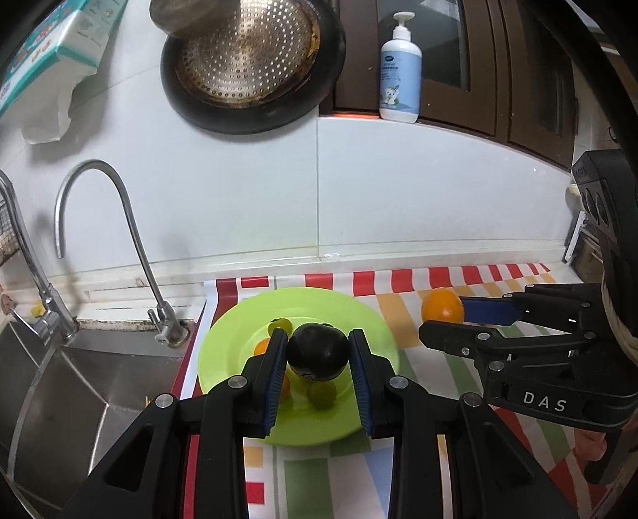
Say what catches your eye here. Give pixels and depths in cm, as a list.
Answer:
- dark round fruit (319, 352): 10.2 cm

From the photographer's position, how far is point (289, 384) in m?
0.221

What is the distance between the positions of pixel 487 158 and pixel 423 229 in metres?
0.176

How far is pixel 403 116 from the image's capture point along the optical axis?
29.2 cm

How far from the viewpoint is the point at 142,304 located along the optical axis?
1.097 feet

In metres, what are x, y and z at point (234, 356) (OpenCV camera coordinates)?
(-0.095, 0.108, 0.251)

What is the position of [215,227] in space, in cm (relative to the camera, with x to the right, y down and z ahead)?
(-14.7, -4.6, 32.9)

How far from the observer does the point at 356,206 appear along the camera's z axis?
1.124 feet

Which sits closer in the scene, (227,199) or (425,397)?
(425,397)

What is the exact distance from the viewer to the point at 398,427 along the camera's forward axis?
58mm

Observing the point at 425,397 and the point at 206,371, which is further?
the point at 206,371

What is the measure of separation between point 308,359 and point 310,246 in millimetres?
272

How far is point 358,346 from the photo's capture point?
10.1 cm

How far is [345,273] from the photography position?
37.2cm

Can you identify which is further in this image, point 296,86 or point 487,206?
point 487,206

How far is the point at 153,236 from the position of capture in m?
0.317

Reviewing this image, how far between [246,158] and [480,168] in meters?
0.361

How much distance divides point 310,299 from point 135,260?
299 millimetres
